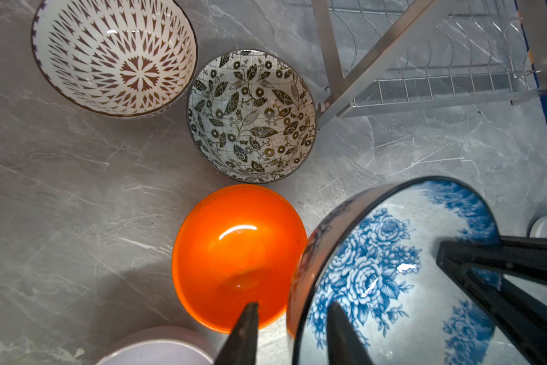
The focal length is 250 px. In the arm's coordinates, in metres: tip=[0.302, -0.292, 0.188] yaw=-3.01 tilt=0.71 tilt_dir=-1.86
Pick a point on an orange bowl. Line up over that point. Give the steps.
Orange bowl: pixel (235, 254)
Where the gripper would land: (294, 315)
Gap right in the picture: about -0.006 m
Gap up in the picture: about 0.005 m
Picture right, in the arm's axes = (cos(yaw), sin(yaw)) = (cos(-3.01), sin(-3.01)) = (-0.991, -0.131)
Picture up, in the arm's axes = (-sin(yaw), cos(yaw)) = (0.131, -0.991)
Move = gap right * picture right + gap up * picture up = -0.006 * (-0.991, -0.131) + 0.005 * (0.131, -0.991) = (0.007, -0.004) m
New position = tip + move = (0.302, -0.292) + (0.007, -0.004) = (0.309, -0.296) m
Distance to move = sqrt(0.007^2 + (-0.004)^2) = 0.008 m
Lined up before moving (within 0.02 m)? 0.008 < 0.02, so yes
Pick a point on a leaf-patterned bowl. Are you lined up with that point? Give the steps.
Leaf-patterned bowl: pixel (250, 117)
Where the gripper would land: (294, 315)
Gap right in the picture: about 0.005 m (measured parallel to the ground, though from here the point appears left of the landing spot)
Gap up in the picture: about 0.138 m
Picture right, in the arm's axes = (cos(yaw), sin(yaw)) = (cos(-3.01), sin(-3.01)) = (-0.991, -0.131)
Picture up, in the arm's axes = (-sin(yaw), cos(yaw)) = (0.131, -0.991)
Move = gap right * picture right + gap up * picture up = 0.005 * (-0.991, -0.131) + 0.138 * (0.131, -0.991) = (0.013, -0.137) m
New position = tip + move = (0.302, -0.292) + (0.013, -0.137) = (0.315, -0.429) m
Distance to move = sqrt(0.013^2 + (-0.137)^2) = 0.138 m
Lined up (within 0.02 m)? 0.138 >= 0.02, so no
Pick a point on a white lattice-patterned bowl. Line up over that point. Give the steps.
White lattice-patterned bowl: pixel (114, 45)
Where the gripper would land: (294, 315)
Gap right in the picture: about -0.124 m
Gap up in the picture: about 0.186 m
Picture right, in the arm's axes = (cos(yaw), sin(yaw)) = (cos(-3.01), sin(-3.01)) = (-0.991, -0.131)
Picture up, in the arm's axes = (-sin(yaw), cos(yaw)) = (0.131, -0.991)
Move = gap right * picture right + gap up * picture up = -0.124 * (-0.991, -0.131) + 0.186 * (0.131, -0.991) = (0.147, -0.168) m
New position = tip + move = (0.302, -0.292) + (0.147, -0.168) = (0.449, -0.460) m
Distance to move = sqrt(0.147^2 + (-0.168)^2) = 0.223 m
Lined up before moving (within 0.02 m)? 0.223 >= 0.02, so no
